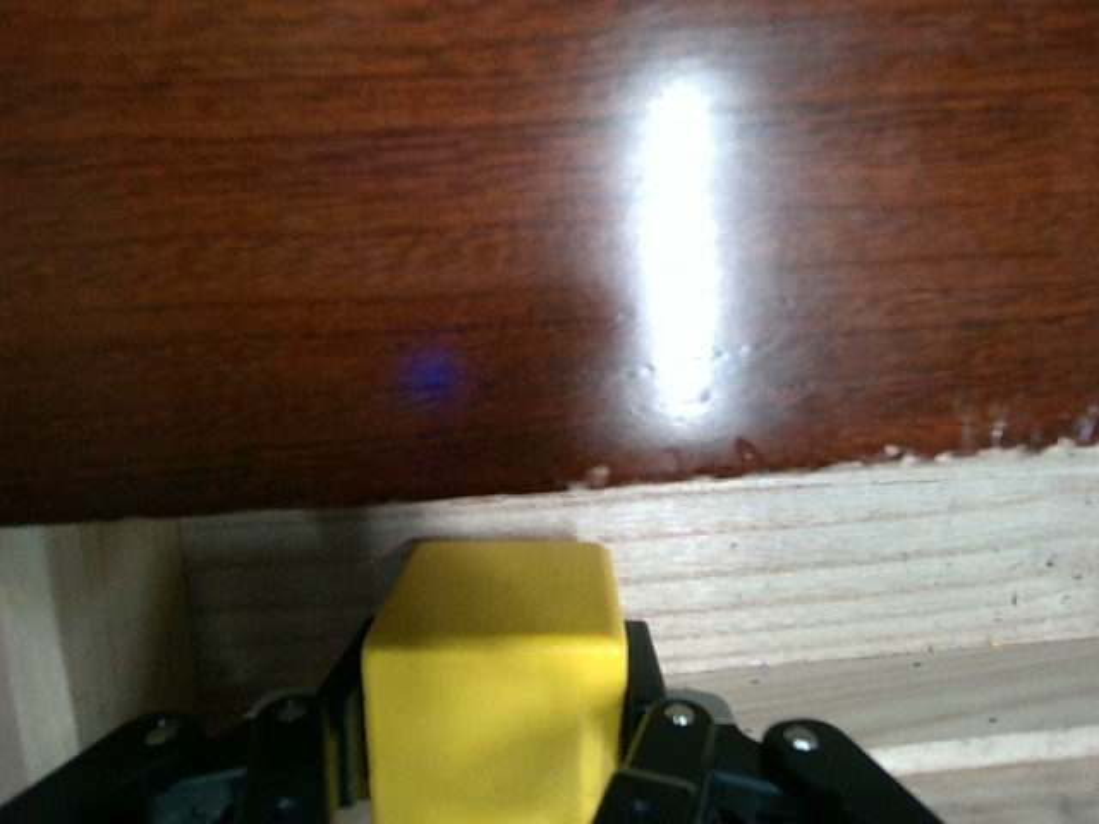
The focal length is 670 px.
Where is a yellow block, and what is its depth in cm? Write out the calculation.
Pixel: (493, 651)
Edges: (364, 683), (625, 683)
Size in pixels = 625 − 364 = 261 px
Physical size ≈ 4.8 cm
Depth = focal length × physical size / size in pixels = 670 × 4.8 / 261 = 12.3 cm
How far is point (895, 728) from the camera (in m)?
0.169
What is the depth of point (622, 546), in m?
0.185
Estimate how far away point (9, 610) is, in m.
0.118
